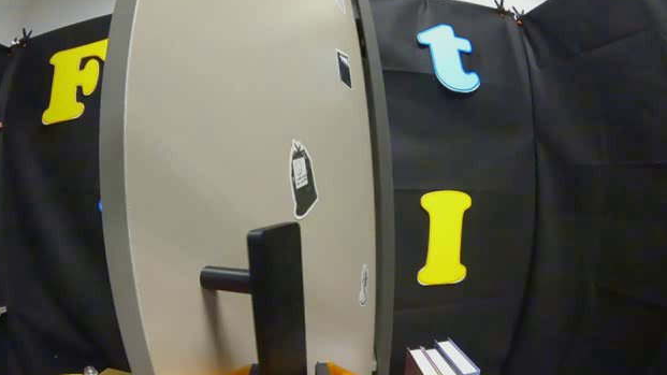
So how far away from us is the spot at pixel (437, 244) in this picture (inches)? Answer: 37.6 in
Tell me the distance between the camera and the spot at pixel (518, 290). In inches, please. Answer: 36.9 in
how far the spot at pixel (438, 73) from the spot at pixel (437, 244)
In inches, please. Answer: 22.5 in
